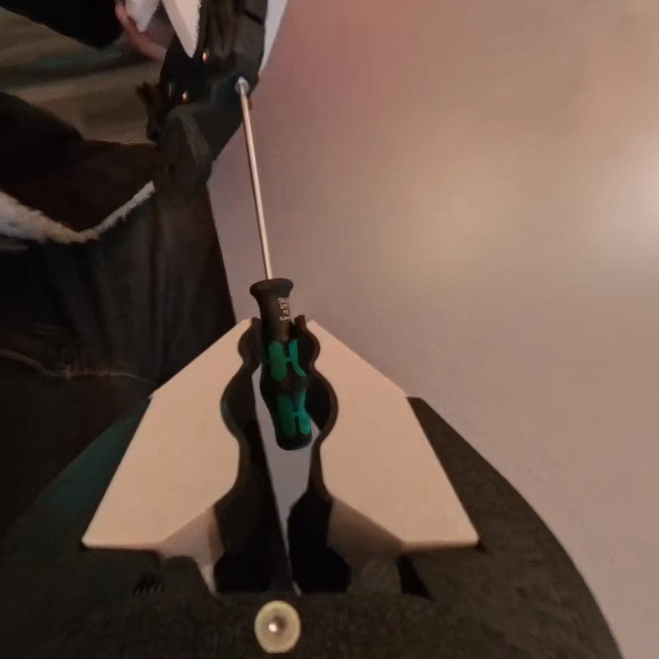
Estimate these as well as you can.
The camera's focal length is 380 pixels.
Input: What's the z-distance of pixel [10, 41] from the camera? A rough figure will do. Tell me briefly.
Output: 51 cm from the camera.
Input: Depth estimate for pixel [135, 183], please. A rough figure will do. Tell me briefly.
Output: Pixel [135, 183] sits about 30 cm away.
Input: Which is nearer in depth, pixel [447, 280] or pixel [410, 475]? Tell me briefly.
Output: Pixel [410, 475] is closest.
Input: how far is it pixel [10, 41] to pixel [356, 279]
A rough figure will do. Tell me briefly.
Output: It comes to 62 cm.
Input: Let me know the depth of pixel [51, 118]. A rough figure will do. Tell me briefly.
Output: Somewhere near 29 cm.
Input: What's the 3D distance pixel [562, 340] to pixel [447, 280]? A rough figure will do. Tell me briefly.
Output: Around 8 cm, point to point.
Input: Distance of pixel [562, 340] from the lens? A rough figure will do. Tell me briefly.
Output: It's about 28 cm away.
